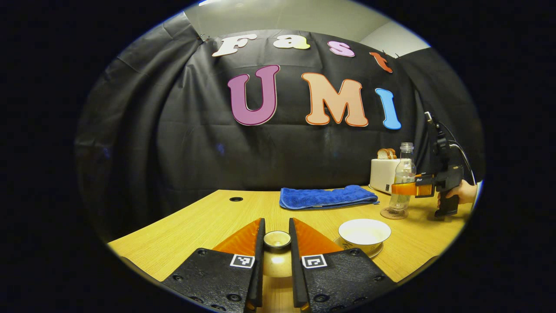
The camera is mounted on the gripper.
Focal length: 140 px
Q1. What distance is the spot at x=244, y=103 from the camera at in centimeters?
A1. The depth is 61.0 centimeters.

Q2. Judging by depth only, is the spot at x=224, y=195 nearer to the viewer than the spot at x=358, y=244? True or false?
A2. false

Q3. How far away from the viewer does the spot at x=263, y=178 sit in centimeters?
A3. It's 66.2 centimeters away.

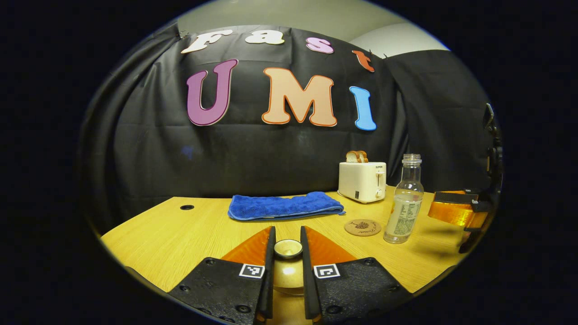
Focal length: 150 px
Q4. What distance is the spot at x=403, y=160 from the camera at in centimeters?
A4. The depth is 20.6 centimeters.

Q5. Judging by depth only, is the spot at x=284, y=174 nearer to the viewer than the spot at x=380, y=164? True or false?
A5. false

Q6. How far away from the viewer does the spot at x=275, y=154 sit in centimeters?
A6. It's 60.6 centimeters away.

